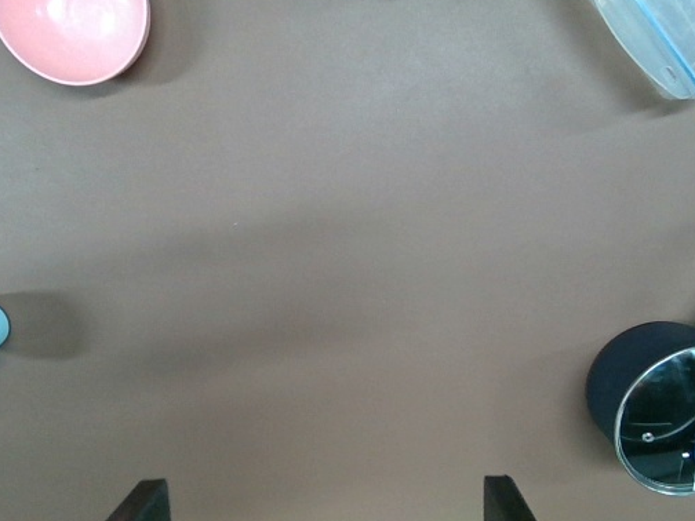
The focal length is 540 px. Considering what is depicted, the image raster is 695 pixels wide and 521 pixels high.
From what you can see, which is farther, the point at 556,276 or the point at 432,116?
the point at 556,276

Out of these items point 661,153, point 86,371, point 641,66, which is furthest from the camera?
point 86,371

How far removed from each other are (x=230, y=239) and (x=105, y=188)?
13.6cm

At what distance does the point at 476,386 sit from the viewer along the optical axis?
0.602 meters

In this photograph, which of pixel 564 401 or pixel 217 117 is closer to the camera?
pixel 217 117

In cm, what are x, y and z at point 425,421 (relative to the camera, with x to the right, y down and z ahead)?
(9.1, 18.8, 61.3)

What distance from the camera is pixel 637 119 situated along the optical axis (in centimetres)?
53.2

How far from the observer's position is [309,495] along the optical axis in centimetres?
63.8

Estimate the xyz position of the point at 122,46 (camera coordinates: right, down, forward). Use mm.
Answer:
(-211, -200, 514)

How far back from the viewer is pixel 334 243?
0.566 metres

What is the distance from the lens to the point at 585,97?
528 mm

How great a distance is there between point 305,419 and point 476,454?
0.209m

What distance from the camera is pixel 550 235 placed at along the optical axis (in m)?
0.561

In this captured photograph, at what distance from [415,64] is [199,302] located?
13.10 inches

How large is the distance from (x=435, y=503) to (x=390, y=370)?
0.191 meters

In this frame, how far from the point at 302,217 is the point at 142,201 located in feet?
0.542

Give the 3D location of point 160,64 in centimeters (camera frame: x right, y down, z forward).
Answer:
(-18.0, -18.9, 52.9)

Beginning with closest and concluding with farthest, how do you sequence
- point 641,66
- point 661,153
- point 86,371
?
point 641,66 < point 661,153 < point 86,371

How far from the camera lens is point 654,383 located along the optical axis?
553 millimetres

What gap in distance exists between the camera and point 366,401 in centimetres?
60.8

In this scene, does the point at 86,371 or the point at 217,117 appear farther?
the point at 86,371

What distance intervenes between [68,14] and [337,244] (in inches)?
13.04

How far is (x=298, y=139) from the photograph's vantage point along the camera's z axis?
54.3 cm
